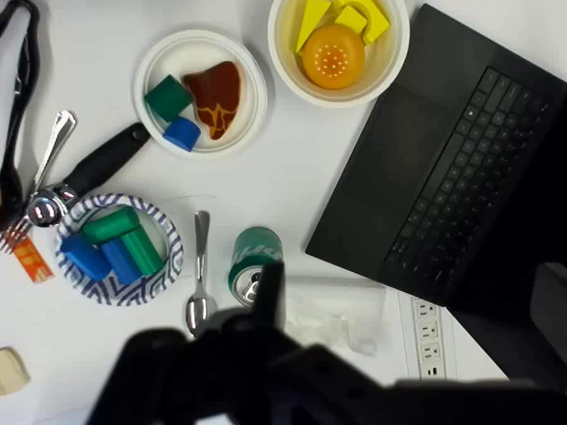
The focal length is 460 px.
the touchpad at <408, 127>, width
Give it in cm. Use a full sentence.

The physical width of the touchpad at <408, 127> comes out to 10.3 cm.

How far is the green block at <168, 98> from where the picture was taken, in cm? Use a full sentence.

In camera coordinates, the green block at <168, 98> has a depth of 52.2 cm.

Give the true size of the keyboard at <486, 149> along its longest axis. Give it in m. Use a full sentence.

At its longest, the keyboard at <486, 149> measures roughly 0.284 m.

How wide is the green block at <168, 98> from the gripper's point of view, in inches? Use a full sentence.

The physical width of the green block at <168, 98> comes out to 1.7 in.

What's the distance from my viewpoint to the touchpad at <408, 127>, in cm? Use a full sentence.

Along the camera's viewing axis, the touchpad at <408, 127> is 58.4 cm out.

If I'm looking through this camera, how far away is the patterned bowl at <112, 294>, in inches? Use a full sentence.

The patterned bowl at <112, 294> has a depth from the camera of 23.2 in.

